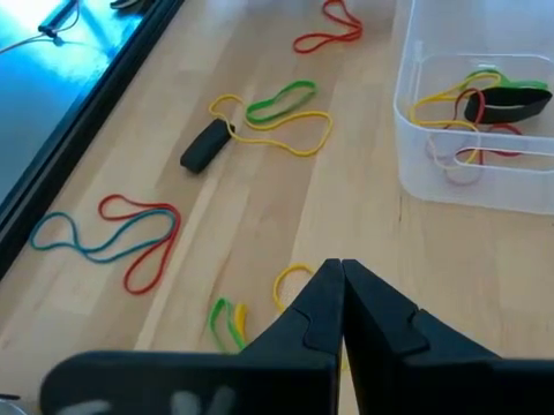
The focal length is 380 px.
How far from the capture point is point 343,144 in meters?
0.323

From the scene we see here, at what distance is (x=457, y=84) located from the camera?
331 millimetres

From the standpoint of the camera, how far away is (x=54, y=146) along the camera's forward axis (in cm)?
37.6

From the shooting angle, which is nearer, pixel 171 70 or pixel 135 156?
pixel 135 156

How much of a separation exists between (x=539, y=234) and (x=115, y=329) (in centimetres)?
30.4

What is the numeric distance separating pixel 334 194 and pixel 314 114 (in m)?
0.093

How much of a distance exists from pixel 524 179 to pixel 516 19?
0.636 feet

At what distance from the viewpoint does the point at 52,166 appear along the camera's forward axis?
1.193 feet

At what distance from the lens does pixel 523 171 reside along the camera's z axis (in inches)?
8.61

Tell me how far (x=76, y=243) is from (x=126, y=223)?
45 mm

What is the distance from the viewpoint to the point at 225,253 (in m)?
0.289

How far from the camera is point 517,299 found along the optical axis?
0.740 ft

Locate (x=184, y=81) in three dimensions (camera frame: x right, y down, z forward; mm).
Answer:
(-103, -140, 421)

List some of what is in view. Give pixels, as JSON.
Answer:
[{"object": "small yellow band", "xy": [293, 277]}]

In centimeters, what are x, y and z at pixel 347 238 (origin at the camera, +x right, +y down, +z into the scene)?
(5.3, 2.3, 27.4)

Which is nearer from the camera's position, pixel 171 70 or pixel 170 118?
pixel 170 118

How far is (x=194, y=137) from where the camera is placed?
367 millimetres

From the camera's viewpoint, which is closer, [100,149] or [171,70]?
[100,149]
